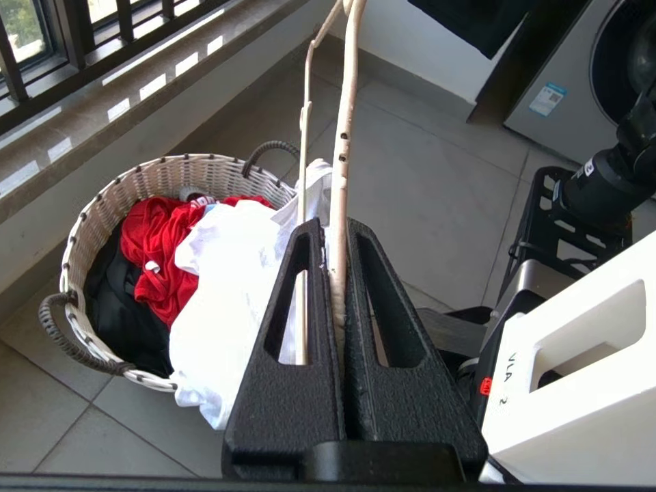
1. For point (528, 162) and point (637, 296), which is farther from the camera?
Point (528, 162)
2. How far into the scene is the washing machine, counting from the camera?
1.29 m
